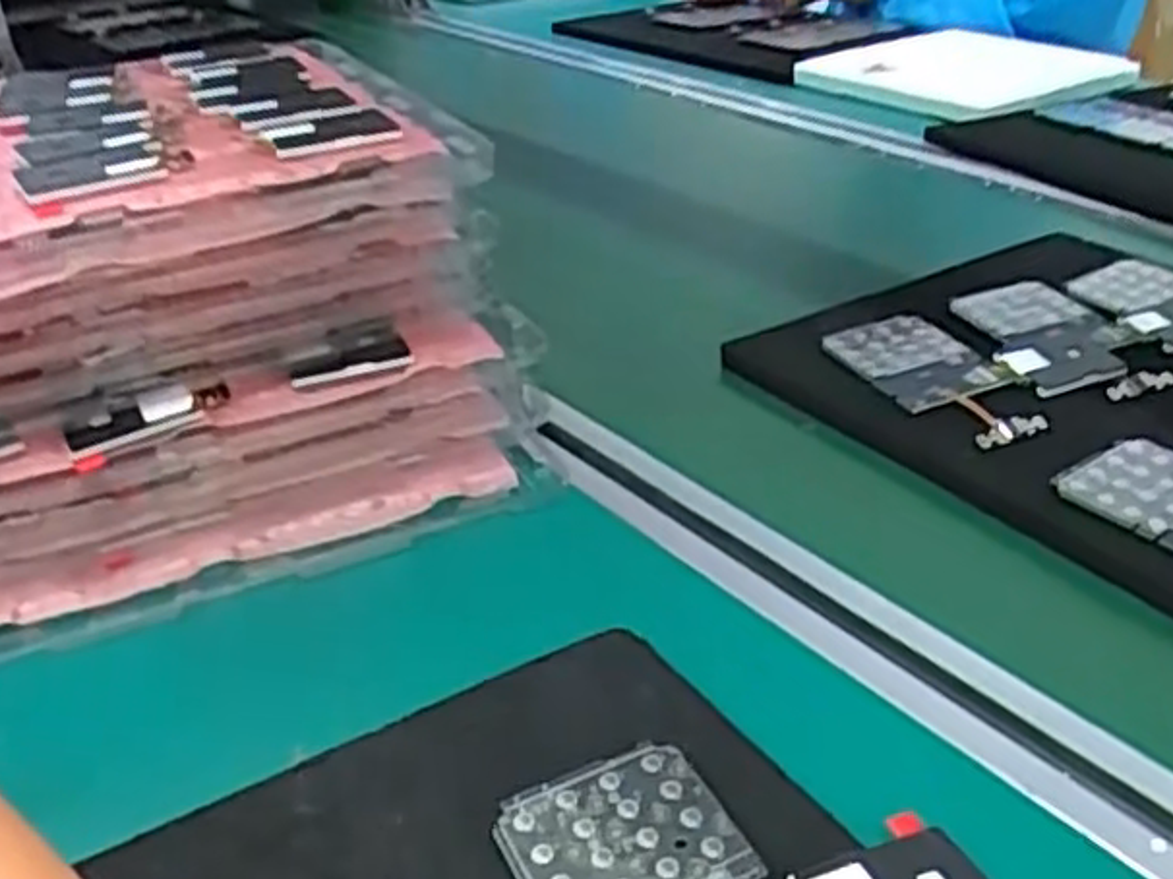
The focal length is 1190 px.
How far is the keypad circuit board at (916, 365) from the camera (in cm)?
54.8
